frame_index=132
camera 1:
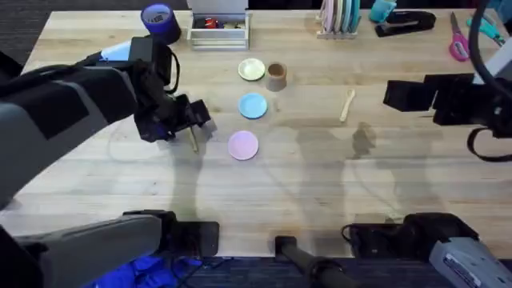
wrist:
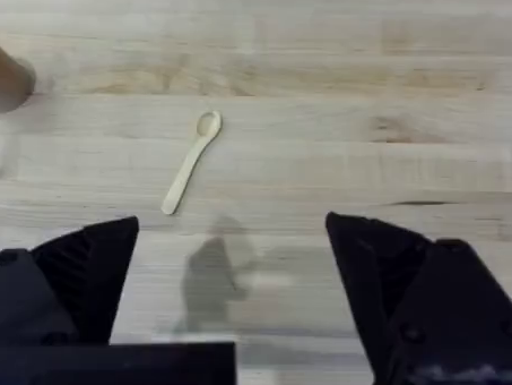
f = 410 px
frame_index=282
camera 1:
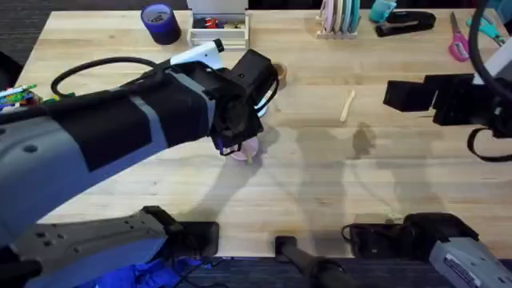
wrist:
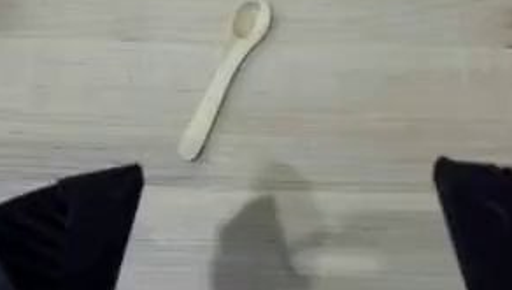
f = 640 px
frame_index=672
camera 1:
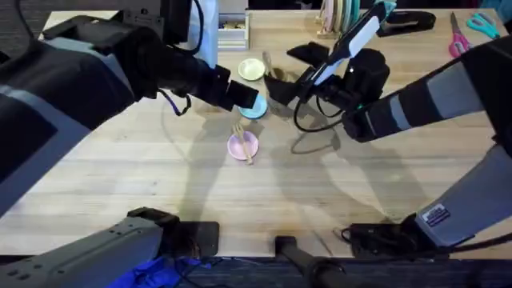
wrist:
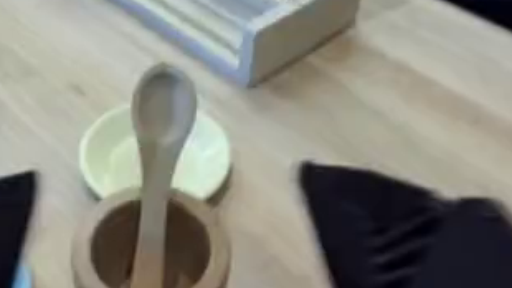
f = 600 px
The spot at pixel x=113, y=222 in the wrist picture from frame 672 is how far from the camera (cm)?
22.3 cm from the camera.
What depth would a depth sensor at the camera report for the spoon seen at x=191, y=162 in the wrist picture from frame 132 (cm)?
It's roughly 39.0 cm from the lens.
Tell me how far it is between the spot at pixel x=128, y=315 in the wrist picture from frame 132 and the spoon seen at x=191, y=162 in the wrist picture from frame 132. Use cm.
roughly 15.1 cm
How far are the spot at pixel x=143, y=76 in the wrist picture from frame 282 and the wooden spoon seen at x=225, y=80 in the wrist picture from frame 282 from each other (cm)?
I'd say 5.3 cm.
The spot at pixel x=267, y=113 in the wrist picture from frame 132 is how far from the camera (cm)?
Maybe 40.7 cm.
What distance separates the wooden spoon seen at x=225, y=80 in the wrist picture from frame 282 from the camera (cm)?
The camera is 39.4 cm from the wooden spoon seen at x=225, y=80 in the wrist picture from frame 282.
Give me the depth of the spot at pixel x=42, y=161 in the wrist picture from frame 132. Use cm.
Looks like 39.2 cm.
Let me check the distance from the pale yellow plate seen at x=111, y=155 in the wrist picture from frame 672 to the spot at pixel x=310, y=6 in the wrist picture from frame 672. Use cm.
roughly 15.5 cm
